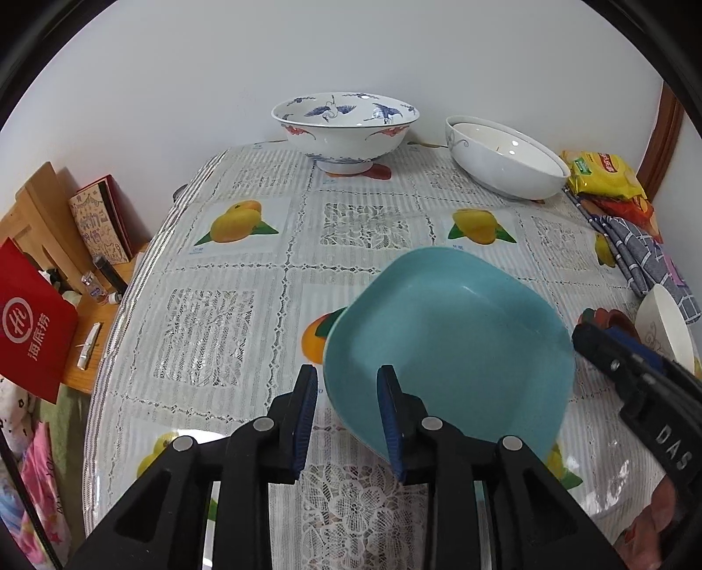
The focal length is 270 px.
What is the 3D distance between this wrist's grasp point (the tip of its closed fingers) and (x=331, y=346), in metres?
0.017

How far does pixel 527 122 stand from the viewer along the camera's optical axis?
0.317 m

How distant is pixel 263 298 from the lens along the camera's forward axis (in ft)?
0.646

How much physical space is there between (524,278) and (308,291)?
0.197 meters

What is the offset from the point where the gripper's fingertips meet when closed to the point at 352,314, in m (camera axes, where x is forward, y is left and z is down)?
(0.023, -0.004, -0.029)

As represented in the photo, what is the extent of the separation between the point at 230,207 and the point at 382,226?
0.166 meters

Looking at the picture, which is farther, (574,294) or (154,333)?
(574,294)

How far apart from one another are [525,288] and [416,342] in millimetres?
86

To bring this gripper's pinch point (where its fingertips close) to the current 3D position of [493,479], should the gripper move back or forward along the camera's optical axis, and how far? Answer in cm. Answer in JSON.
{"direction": "back", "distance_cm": 7.2}

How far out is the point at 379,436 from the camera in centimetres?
12.3

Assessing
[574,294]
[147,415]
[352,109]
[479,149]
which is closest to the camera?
[147,415]

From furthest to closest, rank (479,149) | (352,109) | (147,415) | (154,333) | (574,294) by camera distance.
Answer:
(352,109)
(479,149)
(574,294)
(154,333)
(147,415)

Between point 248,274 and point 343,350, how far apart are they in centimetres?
11.2

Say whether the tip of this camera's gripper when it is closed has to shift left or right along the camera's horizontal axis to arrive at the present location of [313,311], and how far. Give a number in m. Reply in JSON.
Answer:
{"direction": "left", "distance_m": 0.023}

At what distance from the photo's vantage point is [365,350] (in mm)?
157

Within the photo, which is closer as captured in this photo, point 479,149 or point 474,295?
point 474,295

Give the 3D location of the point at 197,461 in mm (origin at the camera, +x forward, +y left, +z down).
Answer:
(61, 44, 46)

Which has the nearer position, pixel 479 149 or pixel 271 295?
pixel 271 295

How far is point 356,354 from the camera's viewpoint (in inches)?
6.05

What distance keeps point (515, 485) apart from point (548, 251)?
285mm

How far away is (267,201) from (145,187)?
38.5 centimetres

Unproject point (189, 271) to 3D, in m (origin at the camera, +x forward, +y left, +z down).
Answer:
(0.213, 0.142, -0.030)

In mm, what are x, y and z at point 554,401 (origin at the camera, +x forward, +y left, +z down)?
(119, -125, 58)

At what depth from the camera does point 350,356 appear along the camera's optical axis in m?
0.151

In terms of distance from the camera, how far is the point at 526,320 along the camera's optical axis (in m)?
0.158

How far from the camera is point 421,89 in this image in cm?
30.6

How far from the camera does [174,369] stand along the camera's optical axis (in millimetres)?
163
